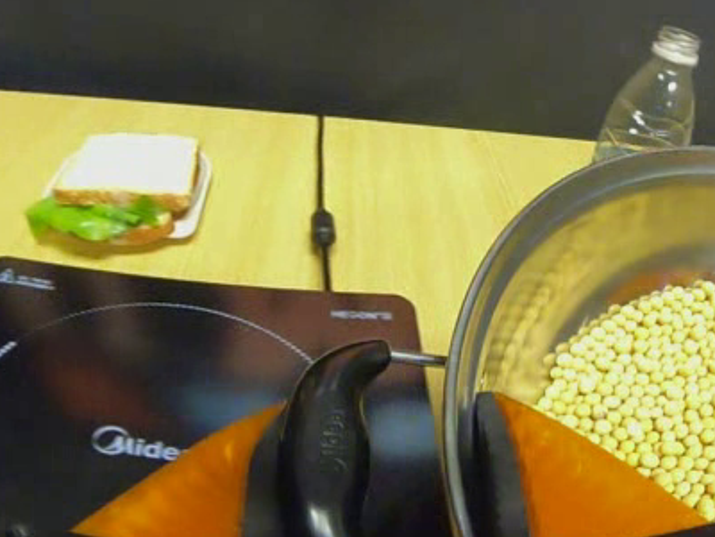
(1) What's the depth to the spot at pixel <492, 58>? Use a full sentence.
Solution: Along the camera's viewing axis, the spot at pixel <492, 58> is 61.6 centimeters out.
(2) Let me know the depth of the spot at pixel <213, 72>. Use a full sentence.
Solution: The scene depth at the spot at pixel <213, 72> is 62.6 centimeters.
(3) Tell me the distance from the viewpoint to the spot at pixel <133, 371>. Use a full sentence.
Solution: In camera coordinates, the spot at pixel <133, 371> has a depth of 25.8 centimeters.
